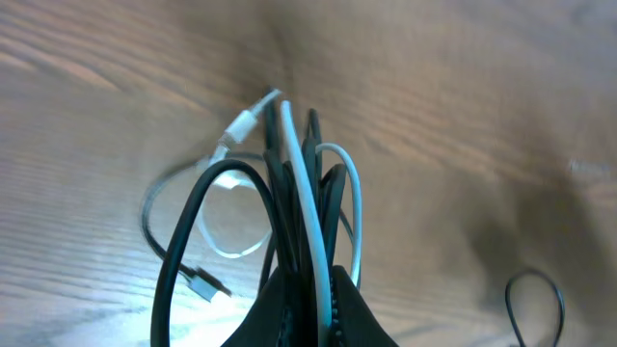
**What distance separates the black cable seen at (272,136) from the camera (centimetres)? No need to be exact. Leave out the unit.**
31

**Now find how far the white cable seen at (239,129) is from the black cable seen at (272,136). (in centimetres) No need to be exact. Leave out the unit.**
3

